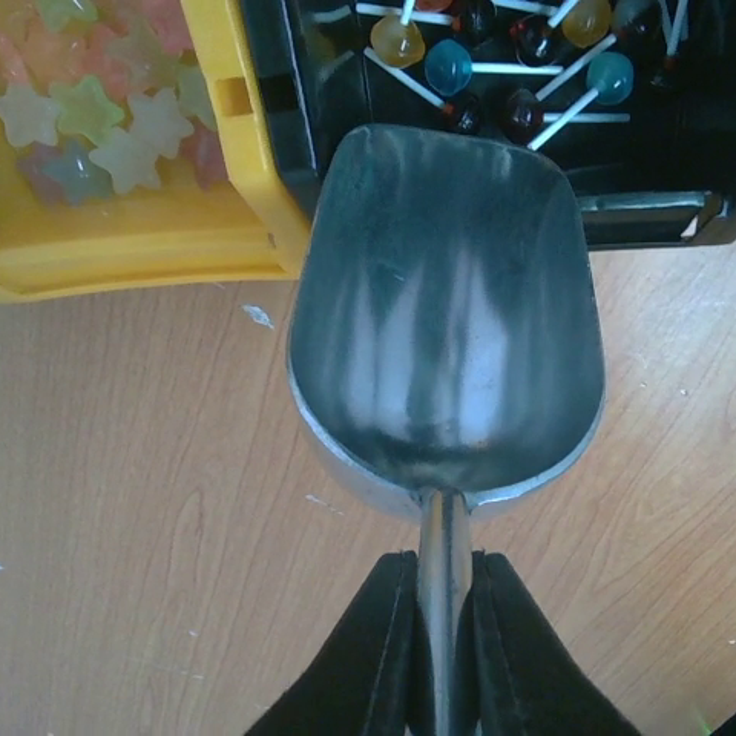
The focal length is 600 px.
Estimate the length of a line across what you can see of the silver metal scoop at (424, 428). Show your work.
True span ≈ 4.8 cm
Edges: (295, 397), (572, 464)
Apparent span = √((572 - 295)² + (464 - 397)²) = 285 px
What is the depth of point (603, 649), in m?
0.323
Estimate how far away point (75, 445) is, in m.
0.269
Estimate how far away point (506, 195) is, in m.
0.127
